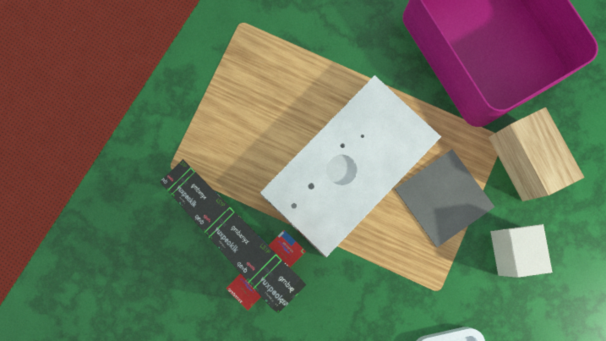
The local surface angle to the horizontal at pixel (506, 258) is 90°.
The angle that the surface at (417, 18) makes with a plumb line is 0°.
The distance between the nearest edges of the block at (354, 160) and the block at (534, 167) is 7.3cm.
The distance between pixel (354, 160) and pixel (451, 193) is 14.0cm.
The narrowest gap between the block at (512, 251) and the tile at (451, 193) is 2.3cm.
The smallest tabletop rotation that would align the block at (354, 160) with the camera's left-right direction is 46°.
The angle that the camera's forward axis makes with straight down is 10°.
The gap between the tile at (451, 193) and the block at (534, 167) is 3.8cm.
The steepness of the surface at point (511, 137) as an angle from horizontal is 89°.
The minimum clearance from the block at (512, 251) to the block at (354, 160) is 13.5cm.
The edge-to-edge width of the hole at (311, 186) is 0.8cm.
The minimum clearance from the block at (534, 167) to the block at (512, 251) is 3.4cm.
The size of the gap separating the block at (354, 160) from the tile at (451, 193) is 0.5cm.
